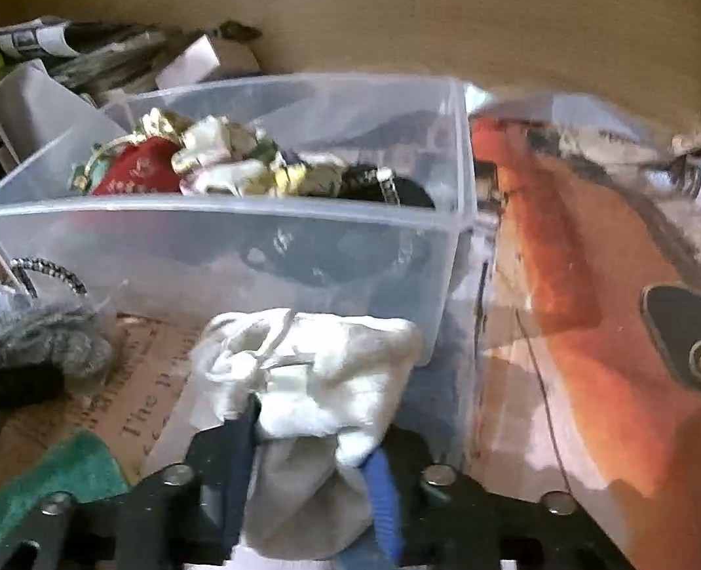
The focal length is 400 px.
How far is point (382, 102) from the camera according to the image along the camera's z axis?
240 mm

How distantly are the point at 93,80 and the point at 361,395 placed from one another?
14.06 inches

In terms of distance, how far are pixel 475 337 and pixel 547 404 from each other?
0.043 m

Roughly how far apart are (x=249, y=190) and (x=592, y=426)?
157 mm

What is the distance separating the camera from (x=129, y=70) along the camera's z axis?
284 millimetres

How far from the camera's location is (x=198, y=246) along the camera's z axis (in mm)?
137

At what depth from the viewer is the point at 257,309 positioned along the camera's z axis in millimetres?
158

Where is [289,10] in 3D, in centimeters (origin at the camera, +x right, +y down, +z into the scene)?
(-4.8, -25.2, 30.6)

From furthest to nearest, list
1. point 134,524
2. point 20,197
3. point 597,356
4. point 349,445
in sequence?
point 20,197
point 597,356
point 349,445
point 134,524

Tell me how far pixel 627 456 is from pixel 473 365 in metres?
0.073

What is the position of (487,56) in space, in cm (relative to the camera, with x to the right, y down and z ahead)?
(12.0, -19.2, 29.0)

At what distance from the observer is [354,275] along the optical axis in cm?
13.1

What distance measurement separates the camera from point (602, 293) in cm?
17.8

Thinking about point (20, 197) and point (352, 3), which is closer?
point (20, 197)

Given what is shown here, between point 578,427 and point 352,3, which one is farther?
point 352,3

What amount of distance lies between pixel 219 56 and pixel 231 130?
16.6 centimetres

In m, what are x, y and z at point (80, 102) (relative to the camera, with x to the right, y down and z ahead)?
(-0.238, -0.170, 0.280)

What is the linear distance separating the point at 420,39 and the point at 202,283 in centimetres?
28.2

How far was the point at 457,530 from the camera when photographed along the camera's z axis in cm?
6.3

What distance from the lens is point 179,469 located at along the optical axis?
2.91 inches

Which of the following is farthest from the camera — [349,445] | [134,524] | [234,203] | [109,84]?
[109,84]

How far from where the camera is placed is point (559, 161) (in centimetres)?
29.6
